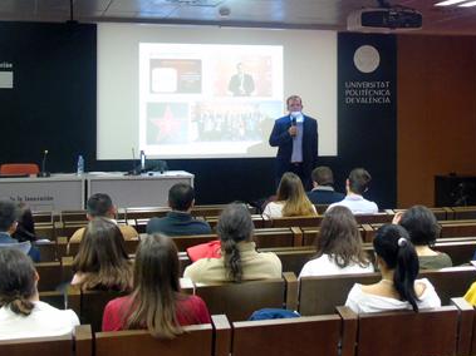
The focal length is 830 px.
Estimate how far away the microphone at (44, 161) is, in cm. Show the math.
Opposite edges: (44, 149), (44, 176)
Real size across the line of sight ≈ 35.0 cm
Size in the image = 176 - 149 = 27 px
Distance = focal length * real size / size in the image = 830 * 35.0 / 27 = 1075.9 cm
